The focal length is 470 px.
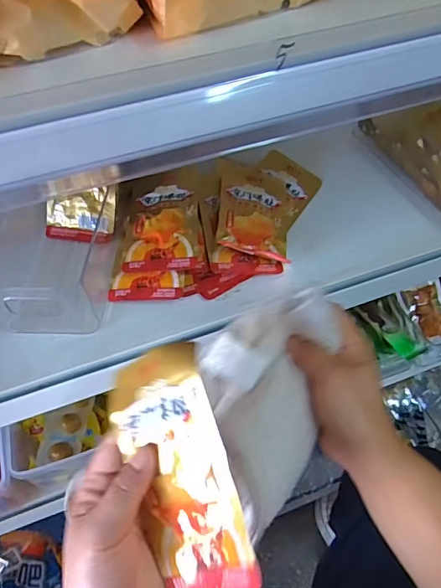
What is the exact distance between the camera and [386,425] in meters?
0.332

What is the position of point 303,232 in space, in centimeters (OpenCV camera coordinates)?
(9.6, -7.2, 54.2)

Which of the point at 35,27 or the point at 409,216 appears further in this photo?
the point at 409,216

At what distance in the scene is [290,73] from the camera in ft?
0.901

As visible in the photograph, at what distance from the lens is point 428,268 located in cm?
52.6

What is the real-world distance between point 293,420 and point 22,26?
30.3 centimetres

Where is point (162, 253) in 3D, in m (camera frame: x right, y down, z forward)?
(-0.060, -0.042, 0.483)

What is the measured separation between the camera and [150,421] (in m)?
0.298

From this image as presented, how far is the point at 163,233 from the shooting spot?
495 mm

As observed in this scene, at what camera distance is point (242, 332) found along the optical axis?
37.6 cm

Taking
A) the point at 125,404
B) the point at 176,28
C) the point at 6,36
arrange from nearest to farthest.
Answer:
the point at 6,36 → the point at 176,28 → the point at 125,404

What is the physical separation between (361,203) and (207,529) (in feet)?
1.411

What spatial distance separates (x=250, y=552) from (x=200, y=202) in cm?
38.5

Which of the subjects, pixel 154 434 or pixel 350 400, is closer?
pixel 154 434

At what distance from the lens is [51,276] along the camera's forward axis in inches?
19.74

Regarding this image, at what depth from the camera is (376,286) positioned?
1.673 feet

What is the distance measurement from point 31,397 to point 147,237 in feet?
0.643

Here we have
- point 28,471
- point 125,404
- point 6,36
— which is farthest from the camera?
point 28,471

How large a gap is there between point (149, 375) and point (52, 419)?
0.395 m

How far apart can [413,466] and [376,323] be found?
42.3 centimetres

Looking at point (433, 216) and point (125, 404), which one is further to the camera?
point (433, 216)

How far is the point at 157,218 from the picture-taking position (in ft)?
1.683

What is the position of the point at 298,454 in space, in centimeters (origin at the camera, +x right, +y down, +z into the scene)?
(5.9, 12.1, 35.0)
